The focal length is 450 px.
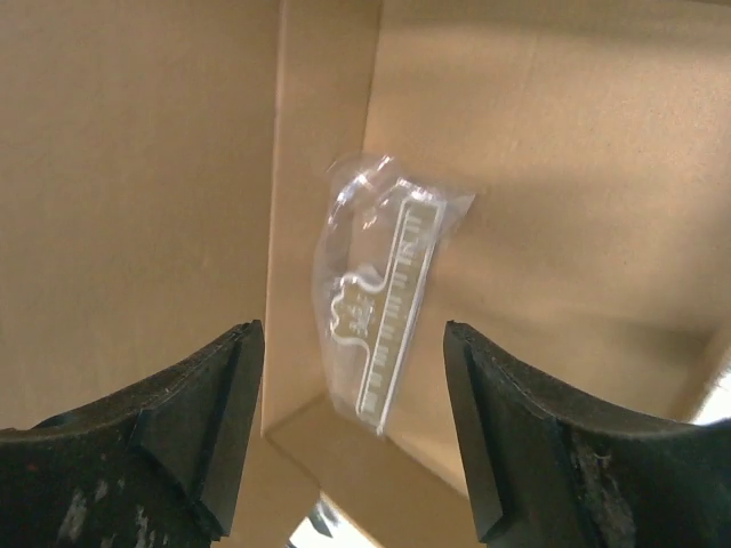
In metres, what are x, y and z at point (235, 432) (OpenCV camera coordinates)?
(-0.036, 0.041, 0.119)

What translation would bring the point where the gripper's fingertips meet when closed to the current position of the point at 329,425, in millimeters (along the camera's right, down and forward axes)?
(-19, 72, 126)

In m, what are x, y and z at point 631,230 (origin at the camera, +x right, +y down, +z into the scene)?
(0.098, -0.018, 0.166)

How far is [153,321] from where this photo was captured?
0.18 metres

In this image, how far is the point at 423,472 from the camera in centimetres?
25.5

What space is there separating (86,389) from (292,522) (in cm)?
12.2

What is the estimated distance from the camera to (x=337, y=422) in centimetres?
27.8

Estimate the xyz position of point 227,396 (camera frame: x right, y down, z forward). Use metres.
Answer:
(-0.036, 0.030, 0.113)

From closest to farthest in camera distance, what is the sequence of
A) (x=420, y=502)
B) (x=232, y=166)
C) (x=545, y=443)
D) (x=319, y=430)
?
(x=545, y=443) < (x=232, y=166) < (x=420, y=502) < (x=319, y=430)

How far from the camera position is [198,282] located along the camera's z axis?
0.610 feet

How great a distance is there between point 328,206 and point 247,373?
0.401 feet

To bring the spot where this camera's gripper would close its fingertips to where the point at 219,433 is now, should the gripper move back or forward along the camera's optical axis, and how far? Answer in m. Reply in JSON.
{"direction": "back", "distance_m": 0.042}

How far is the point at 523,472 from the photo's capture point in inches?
2.93

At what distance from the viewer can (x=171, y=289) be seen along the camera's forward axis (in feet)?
0.58

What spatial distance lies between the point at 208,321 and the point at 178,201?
2.25 inches

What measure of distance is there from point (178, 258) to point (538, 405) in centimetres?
14.5

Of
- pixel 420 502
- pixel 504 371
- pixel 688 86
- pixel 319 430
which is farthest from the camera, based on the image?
pixel 319 430

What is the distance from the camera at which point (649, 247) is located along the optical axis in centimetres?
16.3

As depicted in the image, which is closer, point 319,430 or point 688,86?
point 688,86

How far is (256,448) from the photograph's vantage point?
0.833 ft

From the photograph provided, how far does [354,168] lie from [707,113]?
146 millimetres

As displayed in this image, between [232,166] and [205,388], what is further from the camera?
[232,166]

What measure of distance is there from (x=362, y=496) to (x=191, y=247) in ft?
0.52

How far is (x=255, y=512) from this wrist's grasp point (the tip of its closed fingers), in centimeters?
13.4

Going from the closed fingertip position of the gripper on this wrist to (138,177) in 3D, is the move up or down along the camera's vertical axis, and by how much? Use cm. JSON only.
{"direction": "up", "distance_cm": 5.4}

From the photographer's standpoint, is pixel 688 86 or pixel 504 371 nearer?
pixel 504 371

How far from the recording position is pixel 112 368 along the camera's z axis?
0.553 feet
